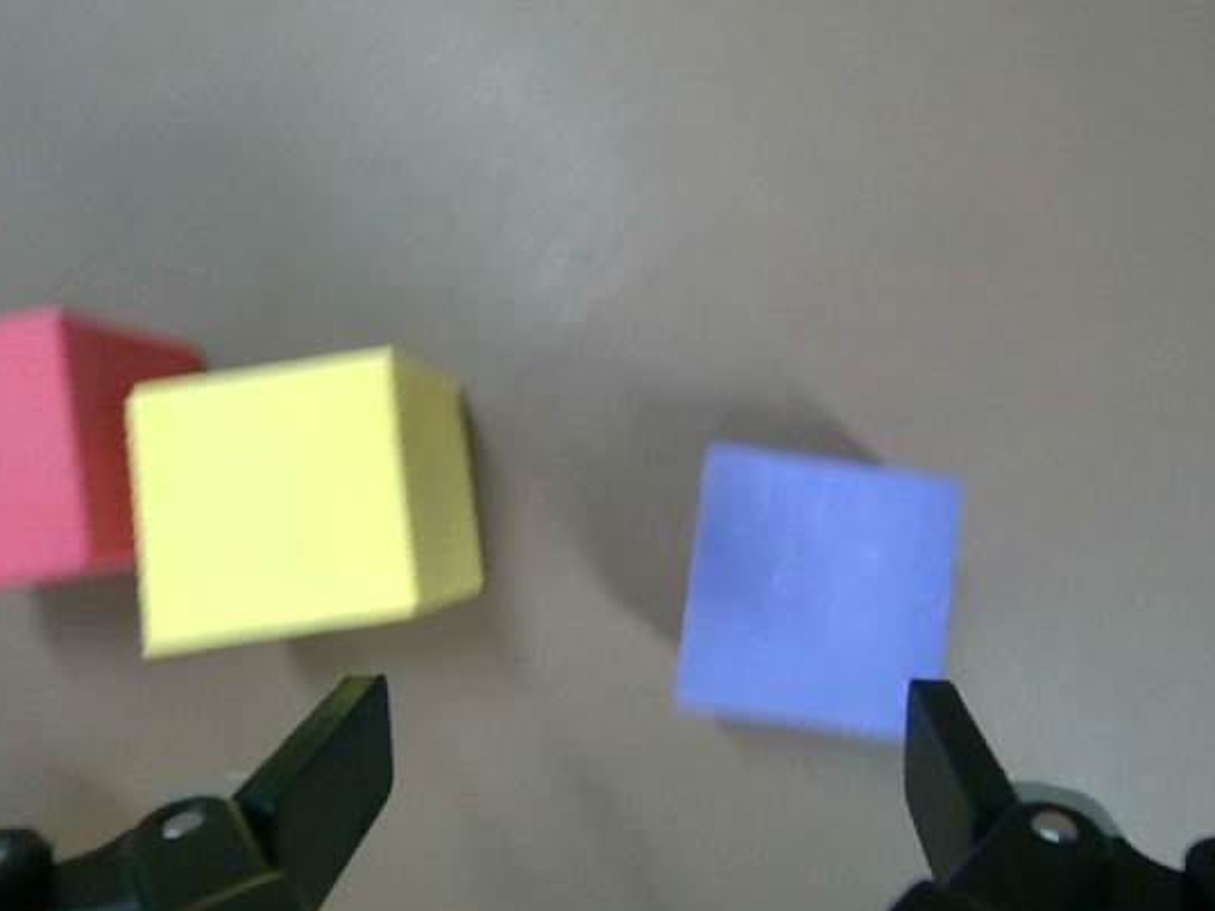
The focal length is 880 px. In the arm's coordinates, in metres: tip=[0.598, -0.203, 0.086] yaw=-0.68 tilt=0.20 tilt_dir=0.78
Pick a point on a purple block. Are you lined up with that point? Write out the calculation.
Purple block: pixel (817, 583)
Where the gripper would land: (662, 653)
Error right in the picture ~ 0.037 m
Error up in the picture ~ 0.025 m
Picture right, in the arm's axes = (cos(yaw), sin(yaw)) = (cos(-0.68), sin(-0.68)) = (0.778, -0.629)
Picture up, in the arm's axes = (-sin(yaw), cos(yaw)) = (0.629, 0.778)
Move = error right * picture right + error up * picture up = 0.037 * (0.778, -0.629) + 0.025 * (0.629, 0.778) = (0.045, -0.004) m
Target = tip + move = (0.598, -0.203) + (0.045, -0.004) = (0.643, -0.207) m
Distance to move = sqrt(0.045**2 + (-0.004)**2) = 0.045 m
Lined up (within 0.02 m)? 0.045 >= 0.02, so no
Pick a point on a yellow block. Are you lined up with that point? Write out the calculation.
Yellow block: pixel (289, 497)
Where the gripper would land: (662, 653)
Error right in the picture ~ -0.084 m
Error up in the picture ~ 0.047 m
Picture right, in the arm's axes = (cos(yaw), sin(yaw)) = (cos(-0.68), sin(-0.68)) = (0.778, -0.629)
Picture up, in the arm's axes = (-sin(yaw), cos(yaw)) = (0.629, 0.778)
Move = error right * picture right + error up * picture up = -0.084 * (0.778, -0.629) + 0.047 * (0.629, 0.778) = (-0.036, 0.089) m
Target = tip + move = (0.598, -0.203) + (-0.036, 0.089) = (0.562, -0.114) m
Distance to move = sqrt((-0.036)**2 + 0.089**2) = 0.096 m
Lined up (within 0.02 m)? 0.096 >= 0.02, so no
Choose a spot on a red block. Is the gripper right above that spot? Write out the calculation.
Red block: pixel (51, 447)
Where the gripper would land: (662, 653)
Error right in the picture ~ -0.141 m
Error up in the picture ~ 0.060 m
Picture right, in the arm's axes = (cos(yaw), sin(yaw)) = (cos(-0.68), sin(-0.68)) = (0.778, -0.629)
Picture up, in the arm's axes = (-sin(yaw), cos(yaw)) = (0.629, 0.778)
Move = error right * picture right + error up * picture up = -0.141 * (0.778, -0.629) + 0.060 * (0.629, 0.778) = (-0.072, 0.135) m
Target = tip + move = (0.598, -0.203) + (-0.072, 0.135) = (0.526, -0.068) m
Distance to move = sqrt((-0.072)**2 + 0.135**2) = 0.153 m
Lined up (within 0.02 m)? 0.153 >= 0.02, so no
